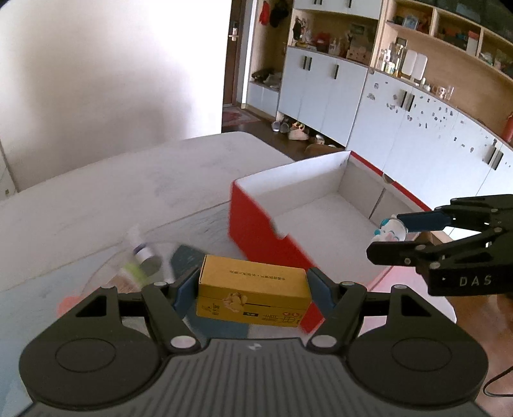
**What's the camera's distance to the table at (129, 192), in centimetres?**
45.6 centimetres

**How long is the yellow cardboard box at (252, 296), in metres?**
0.060 metres

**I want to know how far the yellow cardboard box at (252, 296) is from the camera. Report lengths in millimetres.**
118 millimetres

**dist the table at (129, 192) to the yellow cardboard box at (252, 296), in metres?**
0.446 metres

